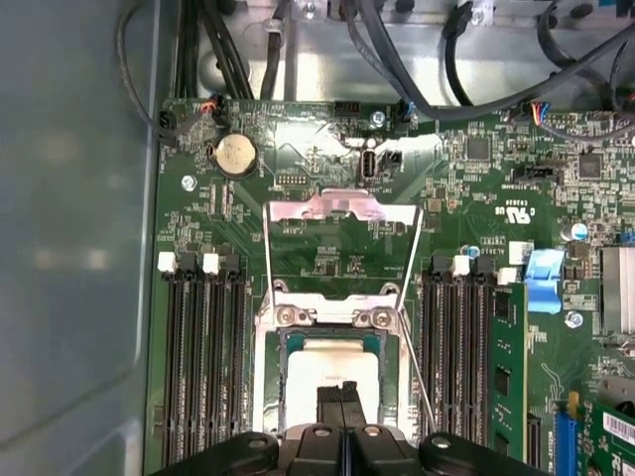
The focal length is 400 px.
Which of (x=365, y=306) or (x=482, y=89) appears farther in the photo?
(x=482, y=89)

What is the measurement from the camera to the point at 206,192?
19.8 centimetres

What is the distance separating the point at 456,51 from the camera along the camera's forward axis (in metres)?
0.22

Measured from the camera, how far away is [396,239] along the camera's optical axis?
0.647 ft

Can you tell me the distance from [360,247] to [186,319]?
9.3 centimetres

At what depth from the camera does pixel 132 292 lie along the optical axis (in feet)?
0.59

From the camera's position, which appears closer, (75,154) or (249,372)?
(75,154)

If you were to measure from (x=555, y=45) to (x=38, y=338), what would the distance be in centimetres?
24.6

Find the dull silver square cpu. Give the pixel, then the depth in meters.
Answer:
(307, 361), 0.185 meters

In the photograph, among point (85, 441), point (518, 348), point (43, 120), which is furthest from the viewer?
point (518, 348)

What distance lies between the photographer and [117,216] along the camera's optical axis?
0.543 ft

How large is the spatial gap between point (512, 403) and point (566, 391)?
0.05 metres

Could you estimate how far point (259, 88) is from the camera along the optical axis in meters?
0.22

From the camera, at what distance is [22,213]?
0.365 feet

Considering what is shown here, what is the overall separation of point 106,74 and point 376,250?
5.49 inches

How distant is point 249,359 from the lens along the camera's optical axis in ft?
0.63

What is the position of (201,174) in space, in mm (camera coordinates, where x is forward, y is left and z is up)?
(198, 57, 34)

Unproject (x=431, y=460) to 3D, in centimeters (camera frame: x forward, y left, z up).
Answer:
(9.7, -2.9, -5.4)
